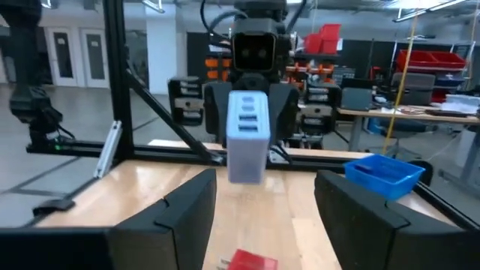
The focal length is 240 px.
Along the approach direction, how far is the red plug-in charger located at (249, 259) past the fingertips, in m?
About 0.137 m.
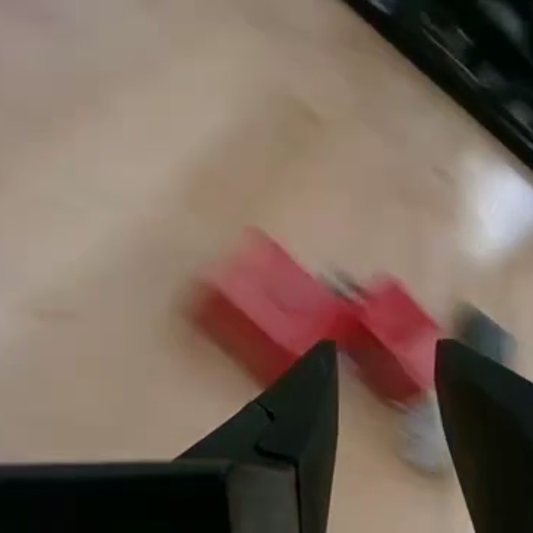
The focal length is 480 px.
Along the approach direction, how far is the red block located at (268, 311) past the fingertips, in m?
About 0.080 m.
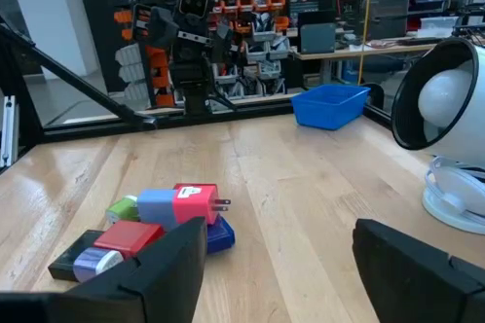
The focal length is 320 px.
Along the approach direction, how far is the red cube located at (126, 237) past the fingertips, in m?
About 0.184 m.
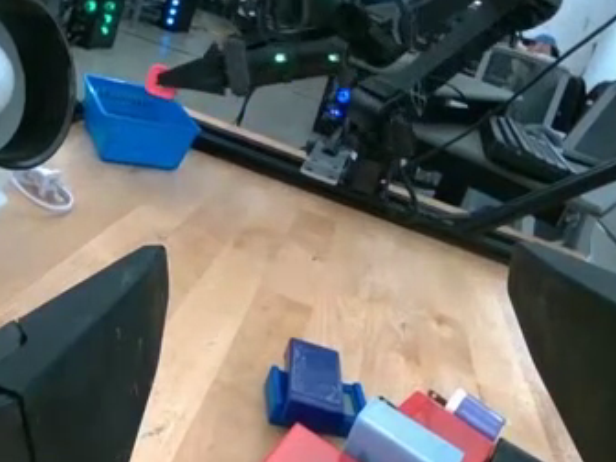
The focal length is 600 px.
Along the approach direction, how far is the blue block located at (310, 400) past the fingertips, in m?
About 0.172 m.
